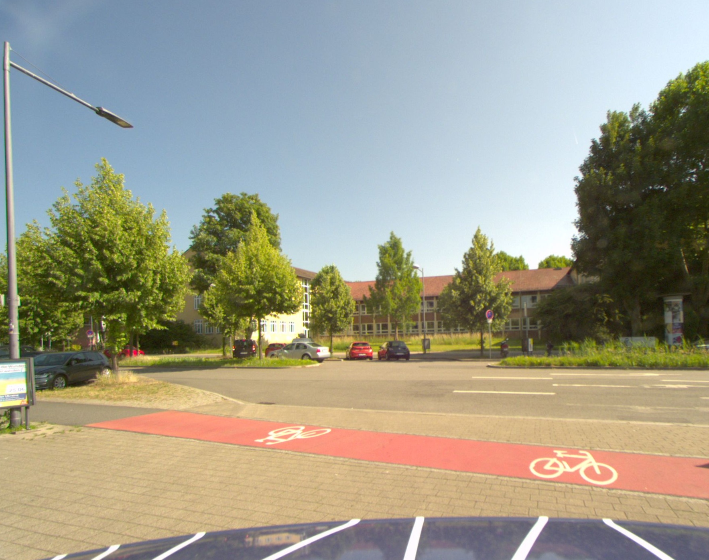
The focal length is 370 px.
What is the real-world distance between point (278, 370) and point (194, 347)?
3396cm

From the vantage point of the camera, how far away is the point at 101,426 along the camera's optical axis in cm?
863

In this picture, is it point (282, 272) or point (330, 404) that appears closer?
point (330, 404)

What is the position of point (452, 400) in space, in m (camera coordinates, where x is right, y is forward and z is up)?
(2.72, 9.39, -3.29)

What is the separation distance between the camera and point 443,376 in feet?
46.3

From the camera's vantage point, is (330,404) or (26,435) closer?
(26,435)

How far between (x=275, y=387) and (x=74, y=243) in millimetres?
8503

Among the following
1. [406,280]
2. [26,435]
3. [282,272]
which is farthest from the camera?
[406,280]

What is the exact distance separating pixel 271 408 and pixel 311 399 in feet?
4.41

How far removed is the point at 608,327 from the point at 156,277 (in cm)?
3339

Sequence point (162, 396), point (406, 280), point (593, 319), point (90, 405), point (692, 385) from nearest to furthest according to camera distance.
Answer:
point (692, 385), point (90, 405), point (162, 396), point (593, 319), point (406, 280)

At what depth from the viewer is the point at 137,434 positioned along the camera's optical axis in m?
7.65

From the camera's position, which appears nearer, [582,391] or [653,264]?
[582,391]

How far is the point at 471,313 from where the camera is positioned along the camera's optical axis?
926 inches

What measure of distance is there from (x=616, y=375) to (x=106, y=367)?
21350mm

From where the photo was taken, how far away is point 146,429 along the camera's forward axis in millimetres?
8041

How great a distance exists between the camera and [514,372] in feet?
45.6

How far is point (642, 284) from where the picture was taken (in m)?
24.8

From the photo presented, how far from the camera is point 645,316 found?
27437mm

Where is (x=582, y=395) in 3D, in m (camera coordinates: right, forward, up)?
(6.25, 8.75, -3.11)

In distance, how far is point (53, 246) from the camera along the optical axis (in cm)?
1529

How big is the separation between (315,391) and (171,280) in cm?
792

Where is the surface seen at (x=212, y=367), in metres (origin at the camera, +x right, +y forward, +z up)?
(-7.97, 22.56, -5.21)
